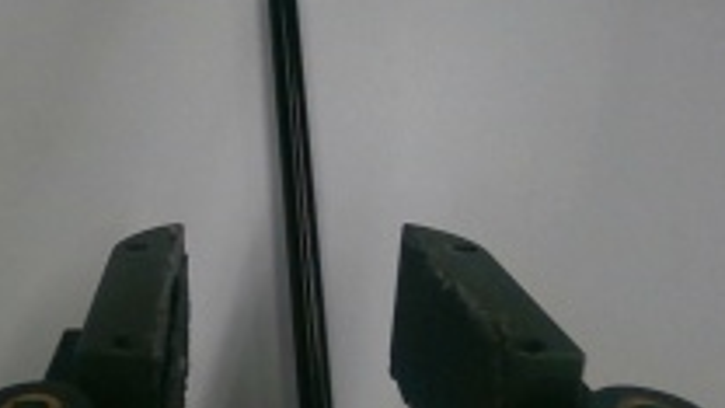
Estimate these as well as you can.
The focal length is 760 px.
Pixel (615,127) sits 0.16 m from the camera.
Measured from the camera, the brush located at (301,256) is 0.14 m away.
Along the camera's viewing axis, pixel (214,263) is 0.13 m out.
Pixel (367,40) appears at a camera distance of 0.15 m.
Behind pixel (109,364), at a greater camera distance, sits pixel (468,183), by 0.08 m.
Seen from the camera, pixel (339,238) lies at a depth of 0.14 m.
